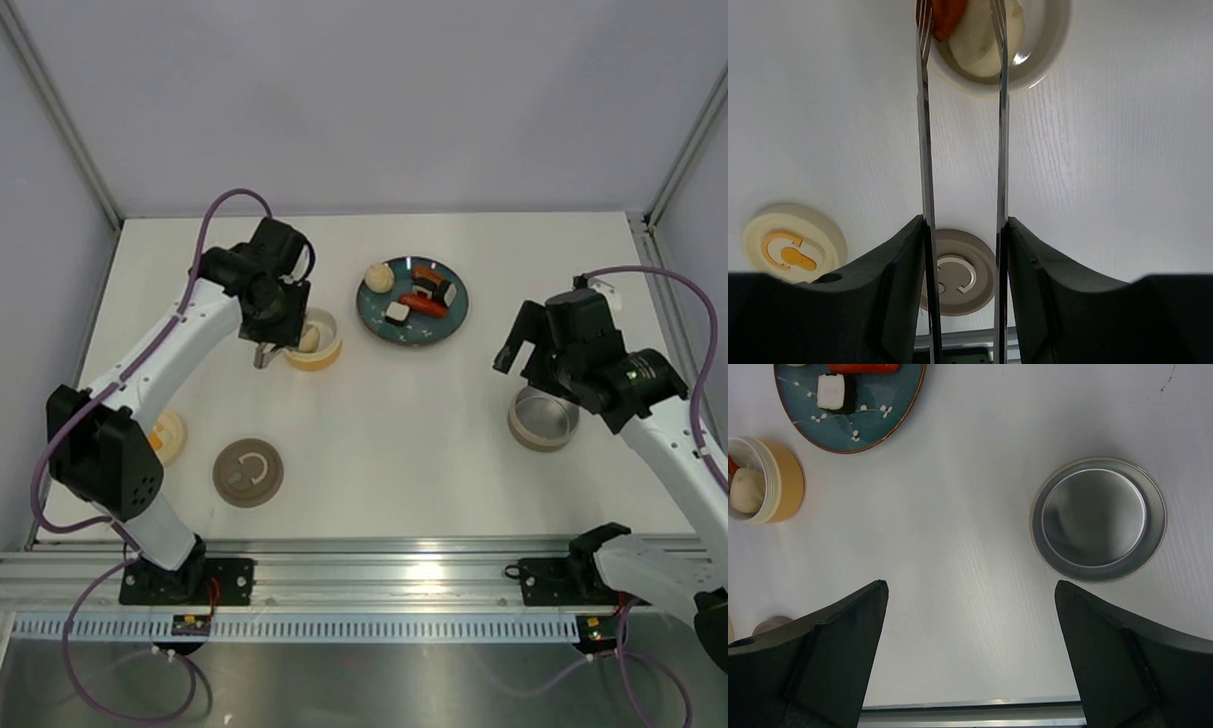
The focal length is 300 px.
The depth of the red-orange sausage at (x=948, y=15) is 8.2 in.
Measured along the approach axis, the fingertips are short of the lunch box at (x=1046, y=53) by 5.3 in.
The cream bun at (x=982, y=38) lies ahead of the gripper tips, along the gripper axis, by 5.1 in.
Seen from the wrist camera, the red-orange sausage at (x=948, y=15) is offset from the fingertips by 0.6 in to the left.
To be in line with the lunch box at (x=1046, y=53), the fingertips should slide 2.2 in to the right.
